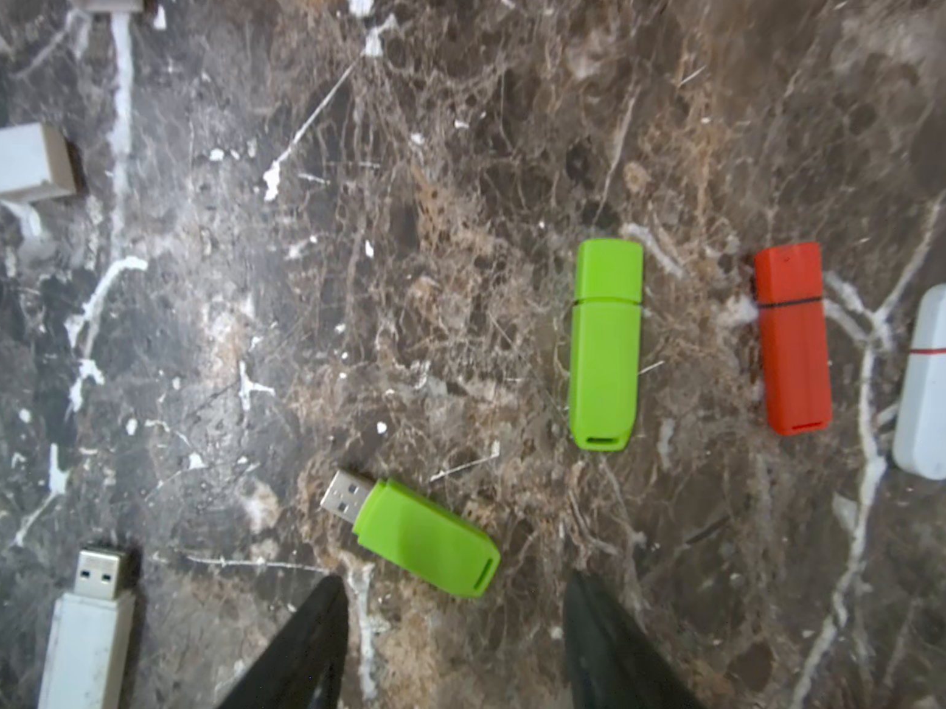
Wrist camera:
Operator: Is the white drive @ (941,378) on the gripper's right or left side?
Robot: right
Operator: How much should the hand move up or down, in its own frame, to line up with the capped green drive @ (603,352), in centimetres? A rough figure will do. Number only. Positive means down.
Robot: -4
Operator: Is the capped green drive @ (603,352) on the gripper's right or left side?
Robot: right
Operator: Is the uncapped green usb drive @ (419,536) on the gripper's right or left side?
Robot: left
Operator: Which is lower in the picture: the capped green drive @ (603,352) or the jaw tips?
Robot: the jaw tips
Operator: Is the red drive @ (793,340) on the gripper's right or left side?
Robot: right
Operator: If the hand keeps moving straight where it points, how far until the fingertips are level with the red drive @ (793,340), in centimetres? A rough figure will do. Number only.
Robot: 5
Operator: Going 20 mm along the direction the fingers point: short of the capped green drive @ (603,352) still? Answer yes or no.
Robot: yes
